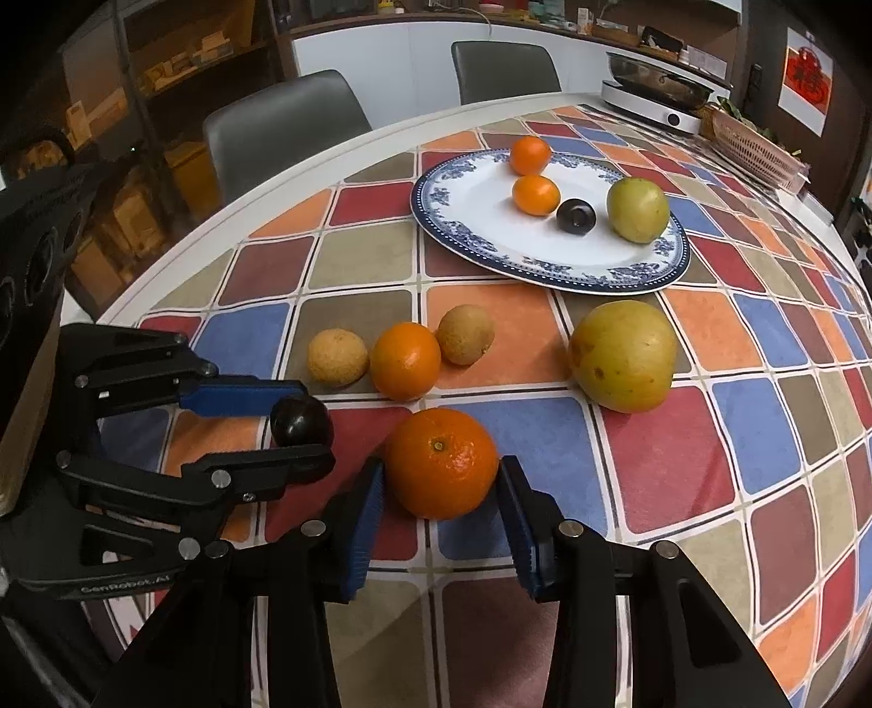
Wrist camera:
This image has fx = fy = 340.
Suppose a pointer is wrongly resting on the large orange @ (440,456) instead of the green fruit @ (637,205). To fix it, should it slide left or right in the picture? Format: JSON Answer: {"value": "right"}
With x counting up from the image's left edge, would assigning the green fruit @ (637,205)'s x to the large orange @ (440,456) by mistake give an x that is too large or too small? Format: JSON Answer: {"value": "too large"}
